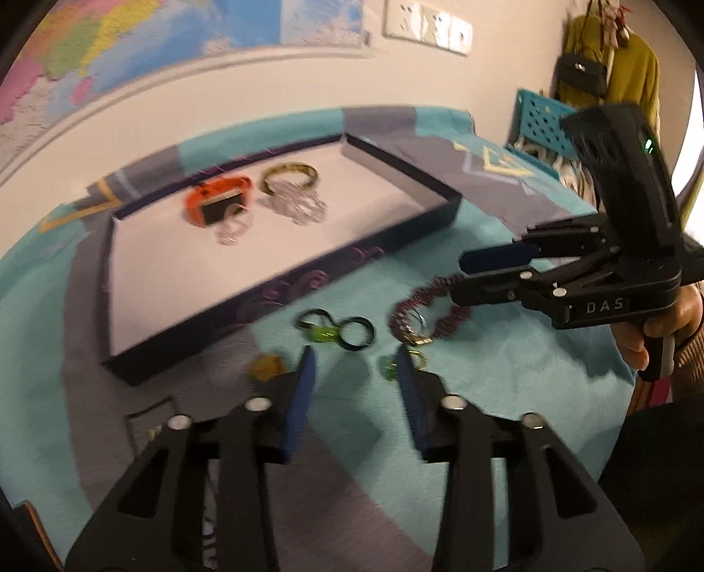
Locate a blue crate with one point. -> (546, 118)
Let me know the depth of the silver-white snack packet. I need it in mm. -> This photo doesn't show any silver-white snack packet.
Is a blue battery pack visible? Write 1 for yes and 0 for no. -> 0
